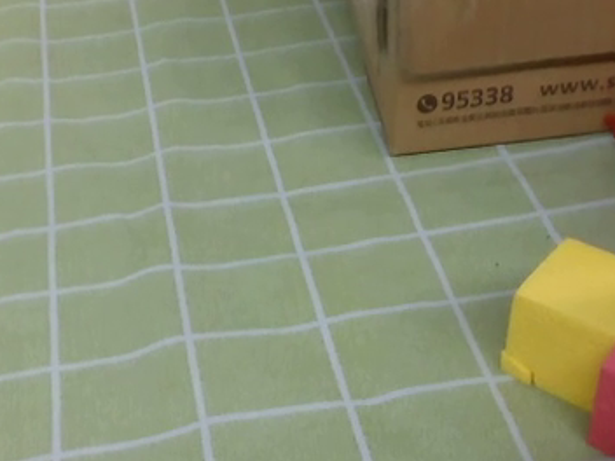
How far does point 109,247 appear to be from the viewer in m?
0.423

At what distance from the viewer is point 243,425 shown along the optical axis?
344mm

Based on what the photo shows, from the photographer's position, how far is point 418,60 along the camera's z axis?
1.408ft

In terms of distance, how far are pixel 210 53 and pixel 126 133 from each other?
0.081 metres

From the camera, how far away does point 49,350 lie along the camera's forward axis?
0.377 meters

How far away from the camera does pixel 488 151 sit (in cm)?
46.4

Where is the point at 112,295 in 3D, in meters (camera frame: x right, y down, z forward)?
(-0.074, 0.025, 0.399)

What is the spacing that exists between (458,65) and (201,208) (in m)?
0.120

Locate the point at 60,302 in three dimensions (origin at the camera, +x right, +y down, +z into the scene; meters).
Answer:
(-0.094, 0.028, 0.398)

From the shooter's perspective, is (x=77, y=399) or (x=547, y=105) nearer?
(x=77, y=399)

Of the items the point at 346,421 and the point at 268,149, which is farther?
the point at 268,149

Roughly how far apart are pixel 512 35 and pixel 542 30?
0.038 feet

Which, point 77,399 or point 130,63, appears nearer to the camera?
point 77,399

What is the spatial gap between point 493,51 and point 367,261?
9.9cm

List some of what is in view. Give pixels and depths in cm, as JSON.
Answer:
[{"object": "yellow block", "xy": [575, 318], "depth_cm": 32.8}]

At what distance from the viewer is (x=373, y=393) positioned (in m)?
0.353

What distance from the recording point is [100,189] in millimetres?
456

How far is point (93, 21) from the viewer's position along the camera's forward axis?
580 mm
